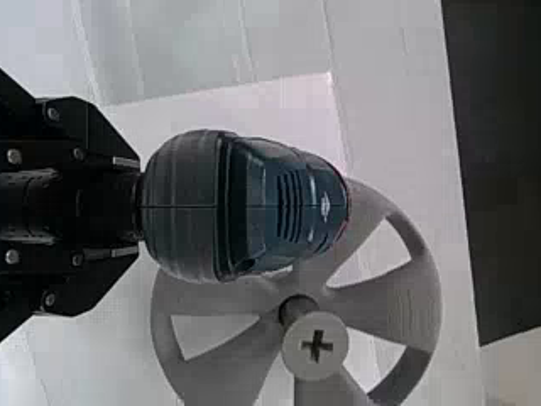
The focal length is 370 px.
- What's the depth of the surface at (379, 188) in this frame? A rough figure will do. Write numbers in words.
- One hundred seven centimetres
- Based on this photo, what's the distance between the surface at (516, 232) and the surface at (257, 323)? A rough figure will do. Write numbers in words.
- One hundred twenty-one centimetres
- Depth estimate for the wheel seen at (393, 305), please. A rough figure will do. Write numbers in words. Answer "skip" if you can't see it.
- Thirty-four centimetres
